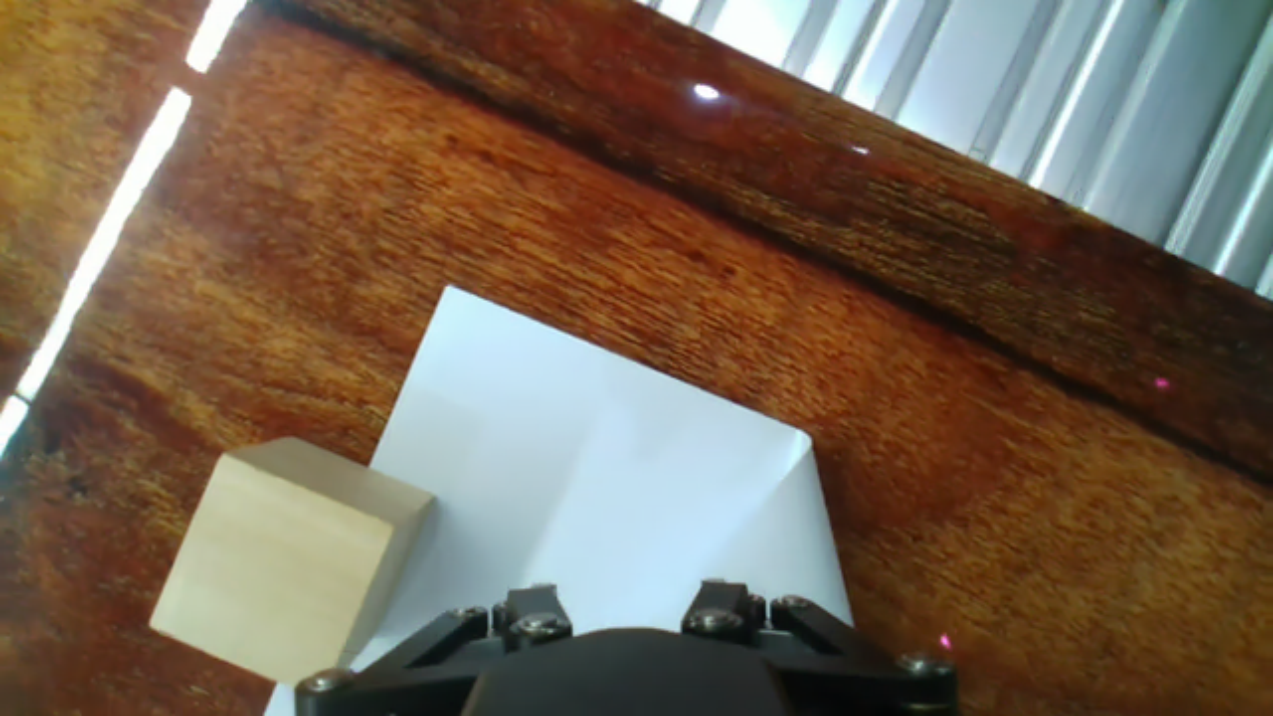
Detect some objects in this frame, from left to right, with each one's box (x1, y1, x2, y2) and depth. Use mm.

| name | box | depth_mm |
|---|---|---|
| wooden cube | [151, 438, 432, 684] | 283 |
| white paper sheet | [354, 288, 851, 668] | 345 |

